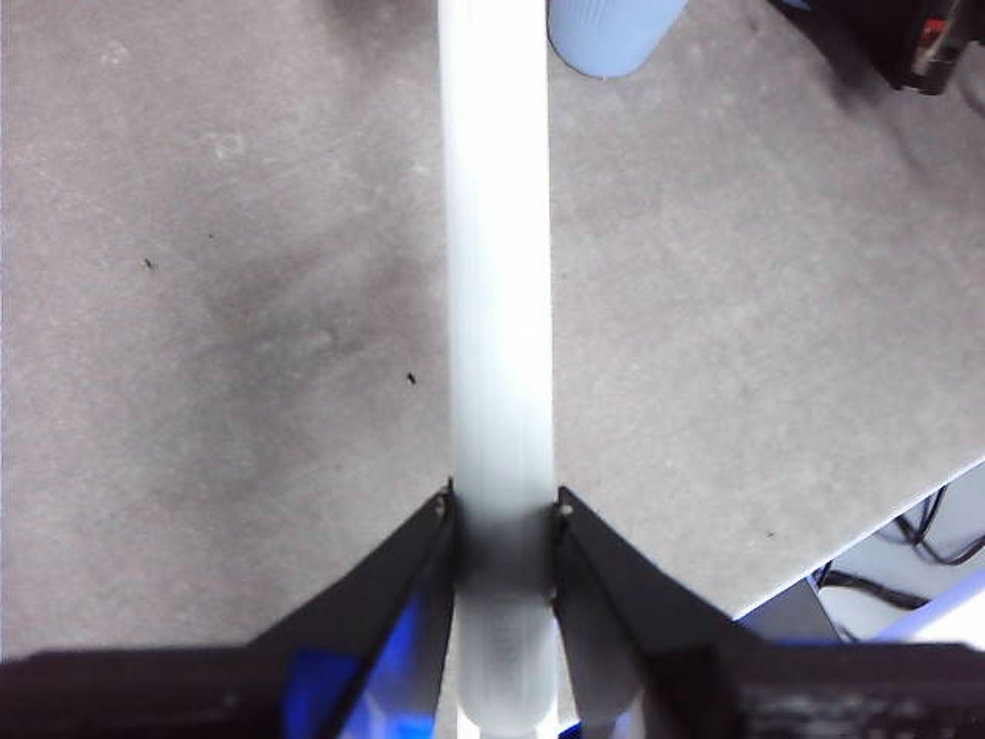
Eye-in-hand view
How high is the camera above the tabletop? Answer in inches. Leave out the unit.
11.7

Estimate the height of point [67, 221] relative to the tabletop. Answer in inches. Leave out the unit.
0.0

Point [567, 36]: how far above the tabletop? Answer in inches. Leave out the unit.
0.7

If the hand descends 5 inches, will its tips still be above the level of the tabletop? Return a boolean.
true

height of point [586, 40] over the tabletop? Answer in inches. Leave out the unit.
0.9

